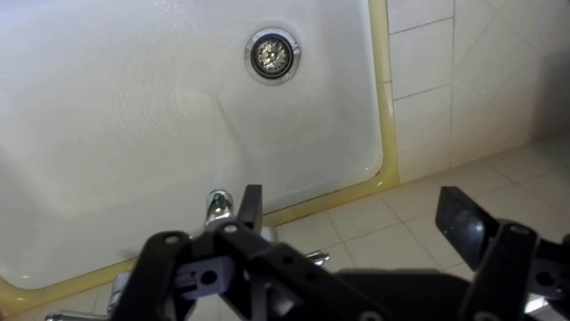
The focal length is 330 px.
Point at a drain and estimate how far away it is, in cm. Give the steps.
Position in the image: (272, 48)
Edge pixels: (259, 81), (284, 31)
Size in the image = sqrt((284 - 259)^2 + (81 - 31)^2) = 56 px
Physical size ≈ 11.0 cm
Distance = focal length * physical size / size in the image = 330 * 11.0 / 56 = 64.8 cm
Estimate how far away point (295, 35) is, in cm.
64.7
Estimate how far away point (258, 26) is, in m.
0.625
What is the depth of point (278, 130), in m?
0.725
